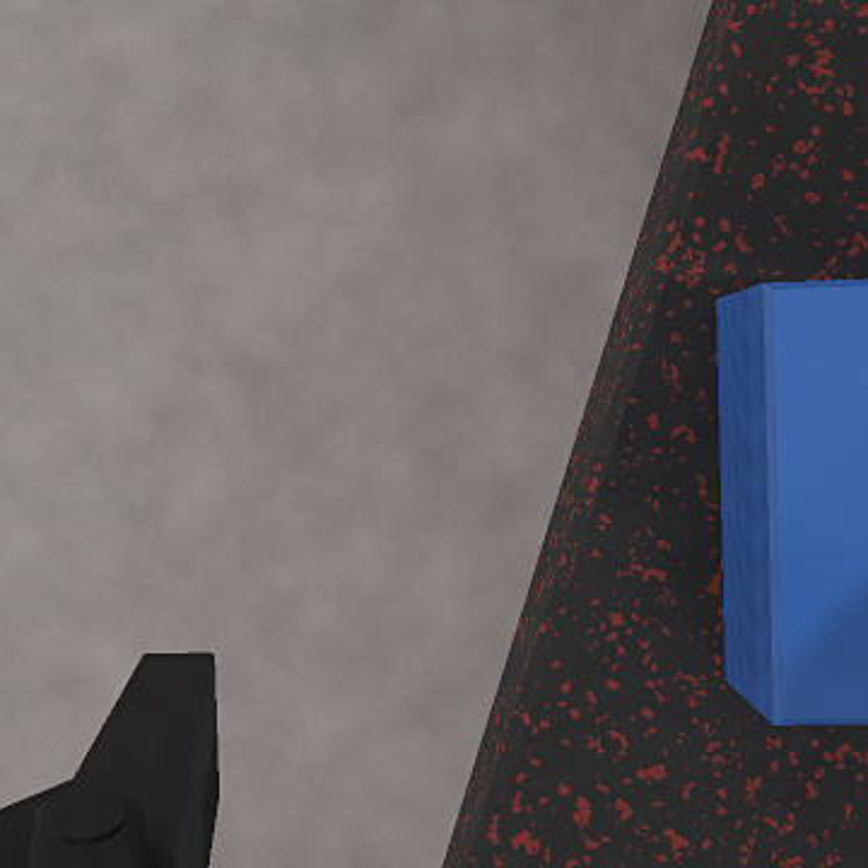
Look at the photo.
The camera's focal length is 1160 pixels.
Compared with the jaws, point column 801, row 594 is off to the right.
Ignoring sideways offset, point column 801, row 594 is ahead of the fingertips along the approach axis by 4 cm.
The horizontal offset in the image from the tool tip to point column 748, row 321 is 3 cm right.
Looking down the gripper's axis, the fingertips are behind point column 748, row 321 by 5 cm.
